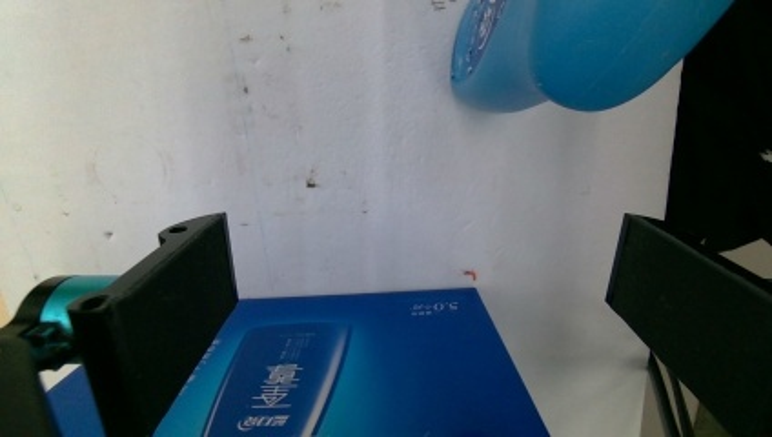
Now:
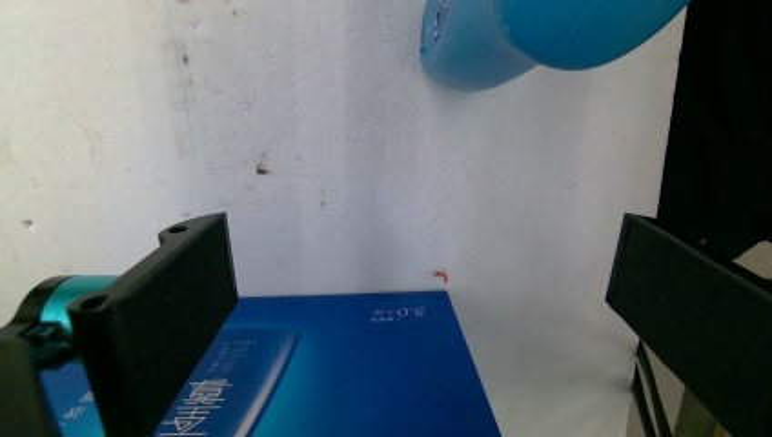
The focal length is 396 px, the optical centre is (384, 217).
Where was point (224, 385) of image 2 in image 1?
[296, 368]
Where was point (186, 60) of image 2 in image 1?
[246, 91]
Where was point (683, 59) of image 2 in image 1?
[685, 75]
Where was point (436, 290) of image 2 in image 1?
[466, 287]
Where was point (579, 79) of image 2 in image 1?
hidden
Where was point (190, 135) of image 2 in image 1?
[249, 155]
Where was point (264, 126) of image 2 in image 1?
[314, 146]
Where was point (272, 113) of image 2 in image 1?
[320, 134]
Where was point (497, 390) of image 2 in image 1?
[522, 378]
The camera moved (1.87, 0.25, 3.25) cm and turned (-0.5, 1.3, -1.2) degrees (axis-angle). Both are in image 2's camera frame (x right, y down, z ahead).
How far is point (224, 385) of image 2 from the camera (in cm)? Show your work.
Match in image 1: (296, 368)
Lens distortion: small
Corrected for the turn = (296, 368) rotated by (0.5, -1.3, 1.2) degrees = (284, 363)
Parallax in x = 284 - 224 = 60 px
Pixels from centre = 284 - 384 = -100 px
Depth = (focal length * move right - pixels from centre * move ahead) / parallax = (396 * 1.87 - (-100) * 3.25) / 60 = (740.52 - (-325)) / 60 = 1065.52 / 60 = 17.8 cm
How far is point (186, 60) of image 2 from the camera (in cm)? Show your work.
Match in image 1: (246, 91)
Lens distortion: small
Corrected for the turn = (246, 91) rotated by (0.5, -1.3, 1.2) degrees = (238, 83)
Parallax in x = 238 - 186 = 52 px
Pixels from centre = 238 - 384 = -146 px
Depth = (focal length * move right - pixels from centre * move ahead) / parallax = (396 * 1.87 - (-146) * 3.25) / 52 = (740.52 - (-474.5)) / 52 = 1215.02 / 52 = 23.4 cm
